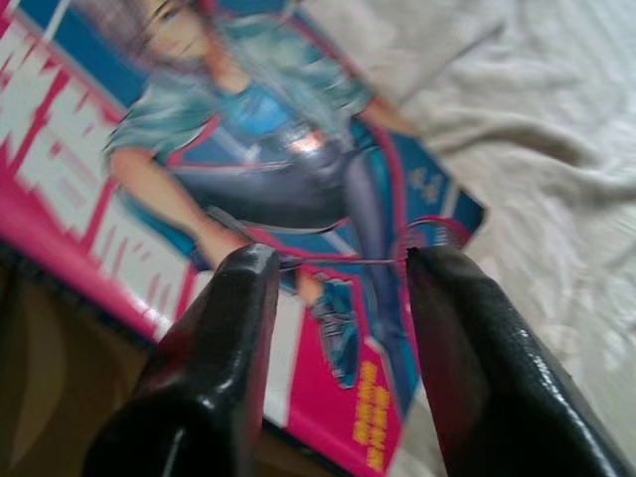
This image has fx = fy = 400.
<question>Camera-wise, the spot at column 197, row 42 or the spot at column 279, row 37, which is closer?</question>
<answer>spot at column 197, row 42</answer>
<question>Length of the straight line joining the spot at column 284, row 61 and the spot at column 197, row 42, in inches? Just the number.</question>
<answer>1.5</answer>
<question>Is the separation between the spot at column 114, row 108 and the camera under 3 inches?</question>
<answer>No.</answer>
